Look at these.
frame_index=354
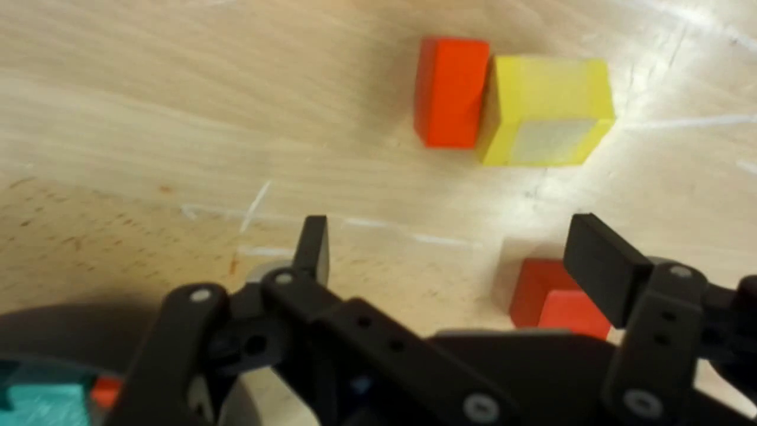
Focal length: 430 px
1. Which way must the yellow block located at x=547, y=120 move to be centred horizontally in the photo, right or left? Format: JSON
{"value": "left"}
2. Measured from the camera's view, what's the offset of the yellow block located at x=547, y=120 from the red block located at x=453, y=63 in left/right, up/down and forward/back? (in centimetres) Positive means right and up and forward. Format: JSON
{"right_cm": 3.0, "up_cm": -2.2, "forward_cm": -0.8}
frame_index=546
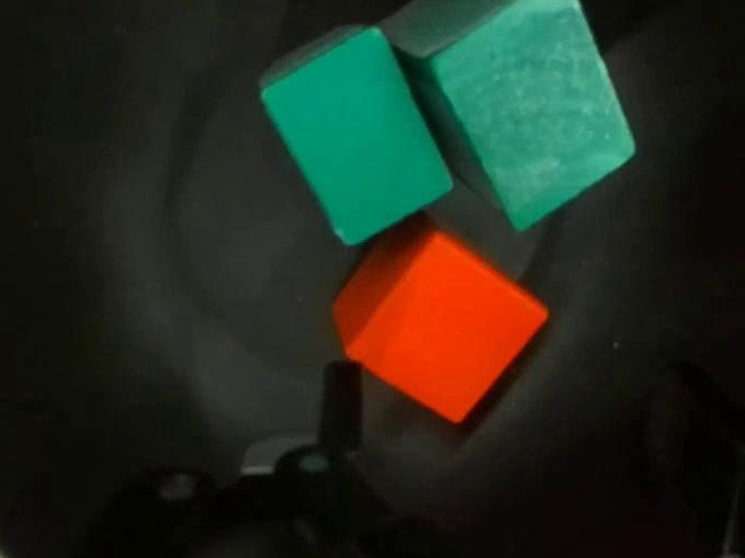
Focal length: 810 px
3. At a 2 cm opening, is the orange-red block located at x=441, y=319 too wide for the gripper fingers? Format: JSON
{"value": true}
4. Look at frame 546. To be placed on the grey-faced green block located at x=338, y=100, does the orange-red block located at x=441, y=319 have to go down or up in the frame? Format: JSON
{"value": "up"}
